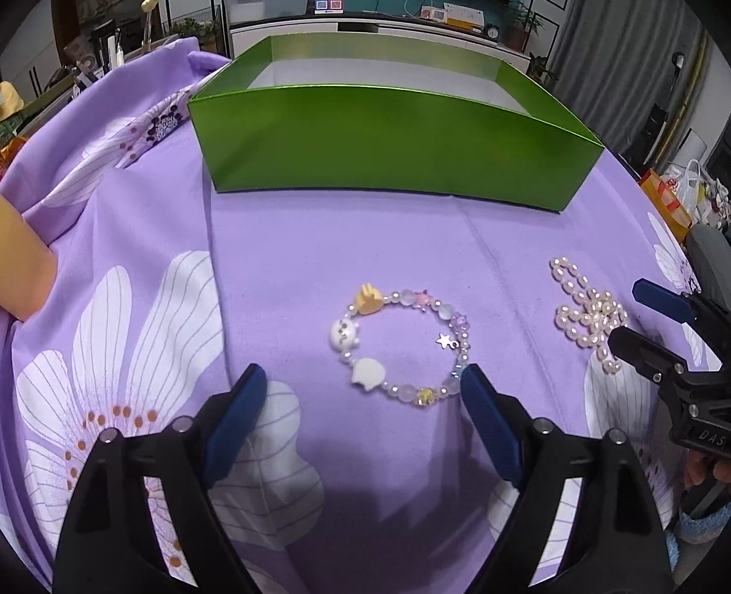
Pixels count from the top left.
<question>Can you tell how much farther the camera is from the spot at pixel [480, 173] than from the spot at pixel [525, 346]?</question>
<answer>1.1 inches</answer>
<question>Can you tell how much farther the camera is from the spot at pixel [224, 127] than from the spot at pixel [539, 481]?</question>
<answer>3.0 inches</answer>
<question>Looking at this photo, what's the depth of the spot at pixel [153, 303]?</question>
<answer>5.0 inches</answer>
